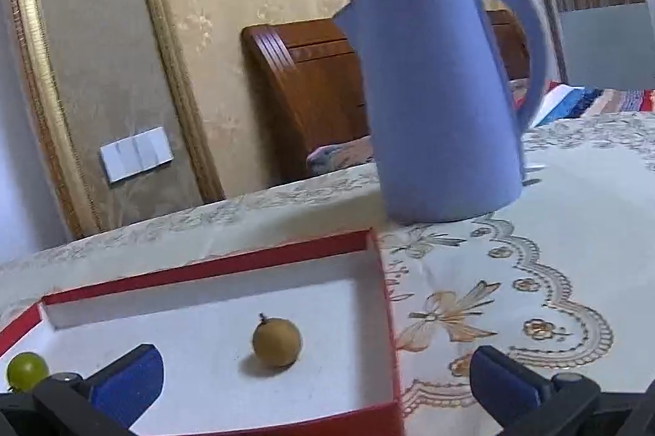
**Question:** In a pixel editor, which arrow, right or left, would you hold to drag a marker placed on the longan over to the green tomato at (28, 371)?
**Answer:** left

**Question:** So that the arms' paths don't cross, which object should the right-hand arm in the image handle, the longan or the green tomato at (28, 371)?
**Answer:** the longan

